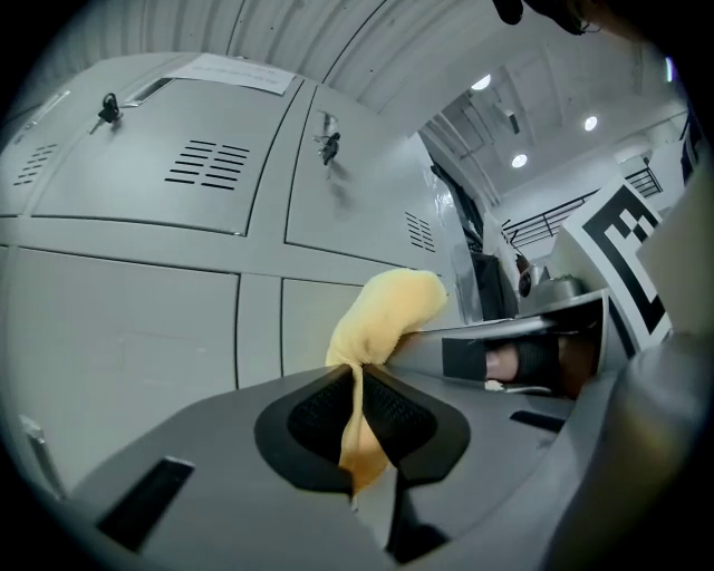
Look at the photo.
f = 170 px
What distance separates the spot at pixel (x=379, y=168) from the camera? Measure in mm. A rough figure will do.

251 millimeters

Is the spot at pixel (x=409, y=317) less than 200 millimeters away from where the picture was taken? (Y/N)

Y

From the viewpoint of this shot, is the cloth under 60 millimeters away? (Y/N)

N

